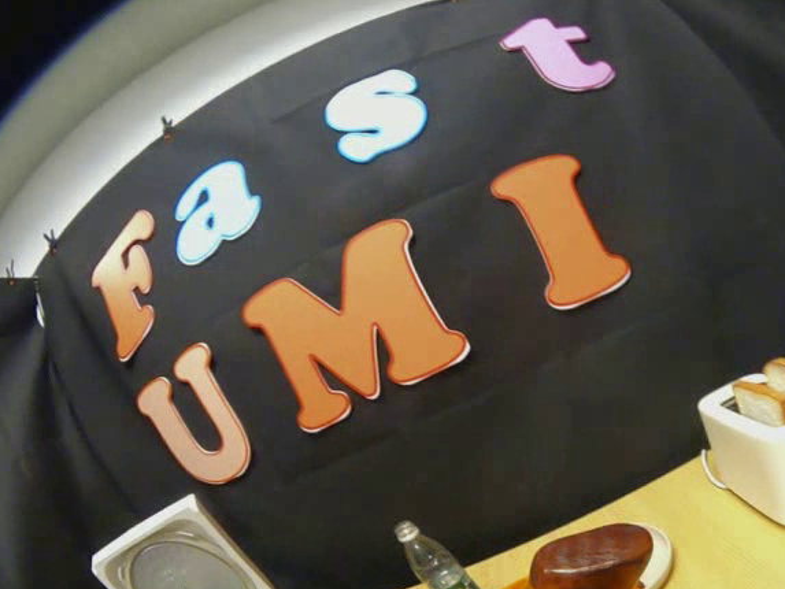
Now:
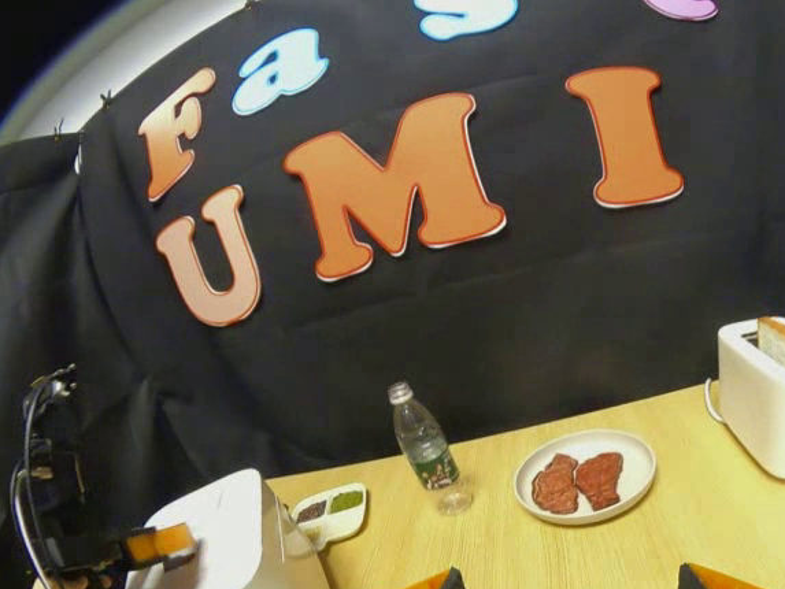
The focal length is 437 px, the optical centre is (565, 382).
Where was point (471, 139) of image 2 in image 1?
[416, 267]
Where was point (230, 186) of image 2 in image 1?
[196, 344]
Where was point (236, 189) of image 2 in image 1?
[202, 347]
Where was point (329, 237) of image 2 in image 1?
[304, 389]
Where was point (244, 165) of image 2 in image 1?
[204, 319]
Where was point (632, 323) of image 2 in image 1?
[615, 414]
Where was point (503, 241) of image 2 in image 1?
[472, 365]
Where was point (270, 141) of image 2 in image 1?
[224, 292]
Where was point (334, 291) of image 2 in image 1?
[321, 440]
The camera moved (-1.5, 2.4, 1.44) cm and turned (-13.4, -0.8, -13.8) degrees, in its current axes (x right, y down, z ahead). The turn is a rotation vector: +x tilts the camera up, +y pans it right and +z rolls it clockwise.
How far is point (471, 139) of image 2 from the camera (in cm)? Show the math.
In image 1: (416, 267)
Lens distortion: too large to triangulate
Depth ≈ 60.7 cm
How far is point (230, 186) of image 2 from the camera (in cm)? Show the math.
In image 1: (196, 344)
Lens distortion: too large to triangulate
Depth ≈ 57.9 cm
